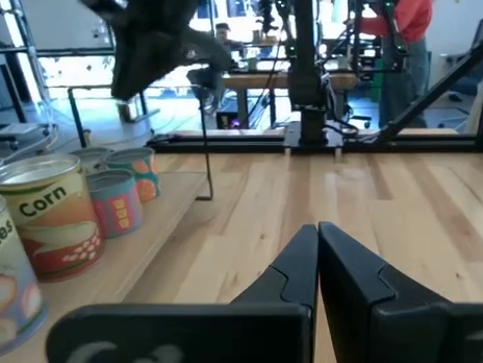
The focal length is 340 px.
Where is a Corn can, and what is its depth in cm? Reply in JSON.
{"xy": [42, 184], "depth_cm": 27.6}
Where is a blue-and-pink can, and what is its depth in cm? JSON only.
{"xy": [112, 190], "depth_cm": 35.7}
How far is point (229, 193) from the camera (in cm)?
55.9
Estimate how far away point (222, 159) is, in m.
0.705
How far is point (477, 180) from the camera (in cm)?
57.5
